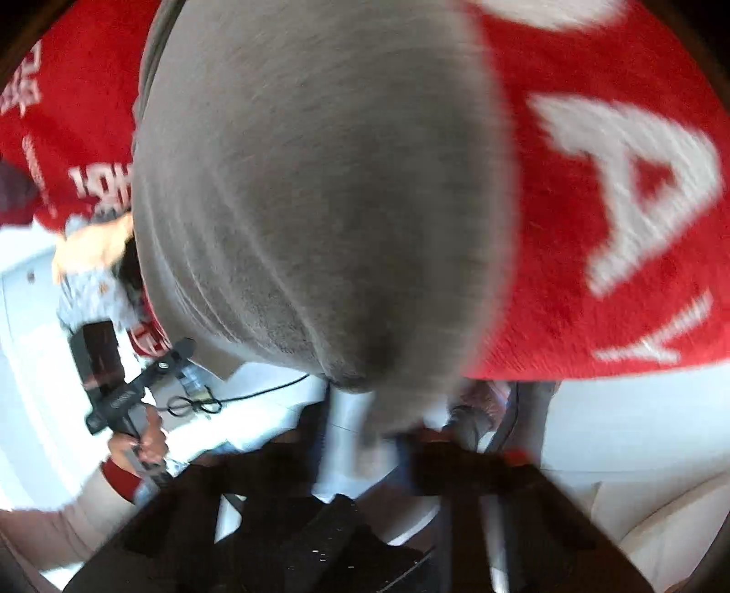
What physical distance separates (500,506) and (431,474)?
2.3 cm

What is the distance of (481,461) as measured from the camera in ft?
0.23

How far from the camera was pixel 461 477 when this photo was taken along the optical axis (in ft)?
0.22

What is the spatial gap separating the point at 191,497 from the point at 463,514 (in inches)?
2.84

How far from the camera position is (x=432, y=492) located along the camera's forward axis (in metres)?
0.06

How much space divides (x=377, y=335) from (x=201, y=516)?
0.261ft

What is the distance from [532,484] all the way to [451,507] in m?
0.02

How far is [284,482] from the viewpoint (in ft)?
0.23

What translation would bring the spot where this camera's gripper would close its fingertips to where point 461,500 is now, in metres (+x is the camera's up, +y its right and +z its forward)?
(-0.012, 0.025, -0.072)

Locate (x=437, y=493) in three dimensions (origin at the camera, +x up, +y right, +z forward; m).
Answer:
(-0.049, 0.021, 0.062)

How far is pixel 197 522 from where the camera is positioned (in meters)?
0.05

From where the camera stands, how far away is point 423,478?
69mm

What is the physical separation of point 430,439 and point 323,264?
6.9cm

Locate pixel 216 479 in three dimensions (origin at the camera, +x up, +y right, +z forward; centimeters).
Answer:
(-5.1, -4.3, 6.6)

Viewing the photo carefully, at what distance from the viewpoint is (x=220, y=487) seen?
65mm

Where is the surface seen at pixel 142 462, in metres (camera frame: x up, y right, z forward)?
(-0.154, -0.221, 0.190)

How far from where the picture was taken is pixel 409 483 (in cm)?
7.0

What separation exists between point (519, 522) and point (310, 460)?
0.06 m

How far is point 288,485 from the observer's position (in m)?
0.07
